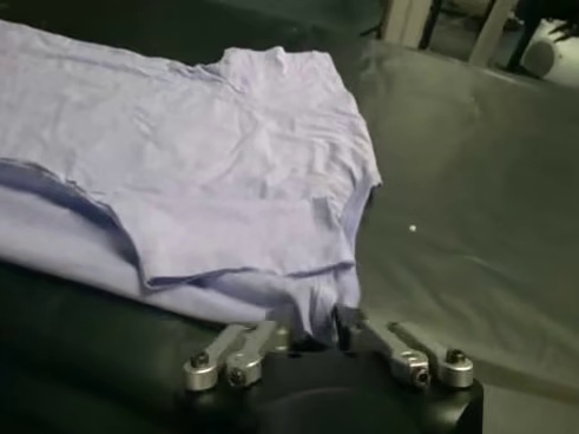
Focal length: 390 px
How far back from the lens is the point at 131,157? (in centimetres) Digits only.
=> 36.8
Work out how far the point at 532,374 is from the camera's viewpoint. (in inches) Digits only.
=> 10.5
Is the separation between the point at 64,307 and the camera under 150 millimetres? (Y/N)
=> N.
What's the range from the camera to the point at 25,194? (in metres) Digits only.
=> 0.319
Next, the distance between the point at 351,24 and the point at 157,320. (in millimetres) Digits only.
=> 2939
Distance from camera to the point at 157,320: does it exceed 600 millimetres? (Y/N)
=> N.
